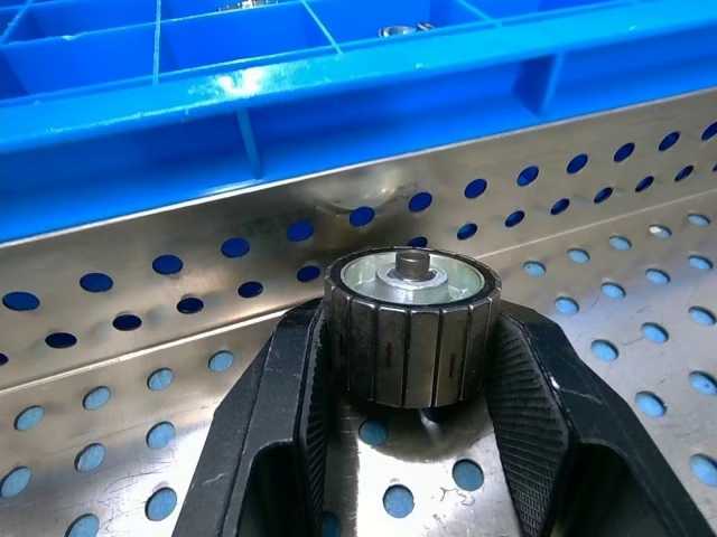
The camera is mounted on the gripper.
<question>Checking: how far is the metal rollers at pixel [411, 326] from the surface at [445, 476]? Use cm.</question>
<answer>3.5</answer>
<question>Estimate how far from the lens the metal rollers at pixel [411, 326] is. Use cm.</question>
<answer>7.6</answer>
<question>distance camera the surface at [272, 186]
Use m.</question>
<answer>0.089</answer>
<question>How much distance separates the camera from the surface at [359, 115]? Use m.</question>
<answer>0.092</answer>
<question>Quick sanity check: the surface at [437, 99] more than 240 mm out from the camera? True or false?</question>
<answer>False.</answer>
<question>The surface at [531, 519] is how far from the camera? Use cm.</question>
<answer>7.1</answer>
